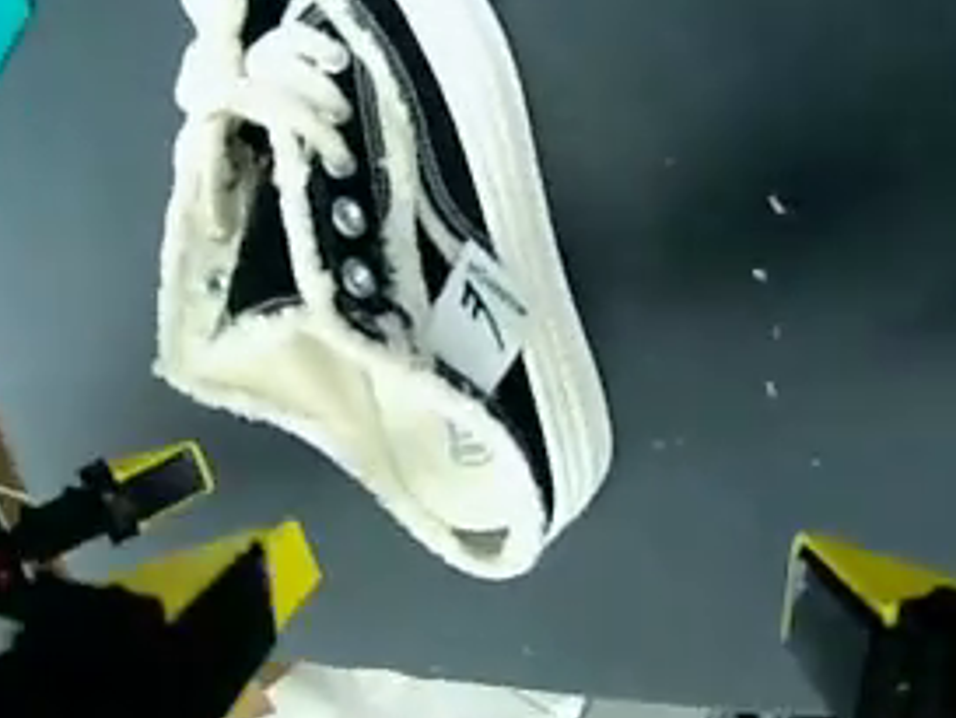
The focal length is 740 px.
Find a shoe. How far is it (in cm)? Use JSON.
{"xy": [369, 299], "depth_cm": 19.4}
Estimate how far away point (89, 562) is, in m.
0.590
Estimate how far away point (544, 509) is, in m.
0.242
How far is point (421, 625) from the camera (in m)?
0.352
